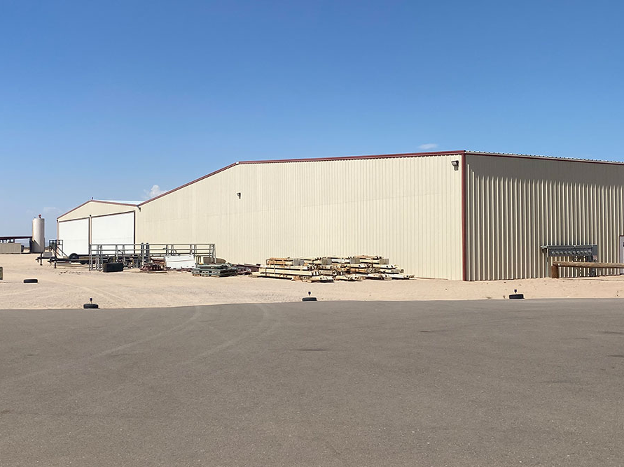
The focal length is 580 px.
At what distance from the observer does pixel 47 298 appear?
63.1 ft

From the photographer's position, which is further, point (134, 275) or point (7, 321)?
point (134, 275)

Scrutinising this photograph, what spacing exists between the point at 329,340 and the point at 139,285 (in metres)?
17.7

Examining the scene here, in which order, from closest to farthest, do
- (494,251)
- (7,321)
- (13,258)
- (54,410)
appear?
(54,410)
(7,321)
(494,251)
(13,258)

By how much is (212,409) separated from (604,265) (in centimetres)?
2496

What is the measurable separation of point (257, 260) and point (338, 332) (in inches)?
1085

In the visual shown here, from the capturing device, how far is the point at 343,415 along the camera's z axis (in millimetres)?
5795

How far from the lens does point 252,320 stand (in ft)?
43.2

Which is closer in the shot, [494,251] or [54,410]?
[54,410]

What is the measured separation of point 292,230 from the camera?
1403 inches

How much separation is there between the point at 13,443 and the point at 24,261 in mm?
62043

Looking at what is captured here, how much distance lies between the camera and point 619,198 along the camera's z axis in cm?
3078

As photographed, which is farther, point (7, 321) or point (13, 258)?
point (13, 258)

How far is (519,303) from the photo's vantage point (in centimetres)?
1695

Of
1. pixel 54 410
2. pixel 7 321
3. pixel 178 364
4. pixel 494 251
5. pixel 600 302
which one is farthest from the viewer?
pixel 494 251

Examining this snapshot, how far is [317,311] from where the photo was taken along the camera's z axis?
14949mm

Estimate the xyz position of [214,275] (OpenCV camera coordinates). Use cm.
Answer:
(-558, 239, 3295)

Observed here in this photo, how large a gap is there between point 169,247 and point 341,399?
44.6 metres

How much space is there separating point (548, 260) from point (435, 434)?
25.1 meters

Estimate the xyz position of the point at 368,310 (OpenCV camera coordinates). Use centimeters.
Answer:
(148, 202, 1525)

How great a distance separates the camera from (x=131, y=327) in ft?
40.4

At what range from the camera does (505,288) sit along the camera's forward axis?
2321 centimetres

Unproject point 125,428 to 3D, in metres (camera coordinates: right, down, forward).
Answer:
(-1.75, 1.84, 5.39)
